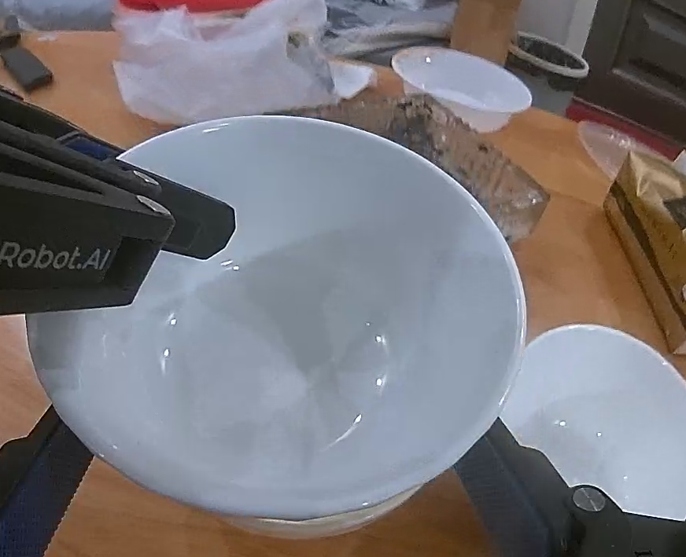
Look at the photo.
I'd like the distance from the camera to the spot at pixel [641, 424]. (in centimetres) 19.8 centimetres.
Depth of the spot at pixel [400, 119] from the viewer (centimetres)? 37.8 centimetres.
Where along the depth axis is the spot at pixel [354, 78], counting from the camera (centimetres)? 44.4 centimetres.
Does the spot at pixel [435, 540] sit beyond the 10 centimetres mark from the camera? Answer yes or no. Yes.
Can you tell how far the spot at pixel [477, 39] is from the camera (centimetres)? 86.2 centimetres.
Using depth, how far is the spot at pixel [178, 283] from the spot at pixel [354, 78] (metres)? 0.359 metres.
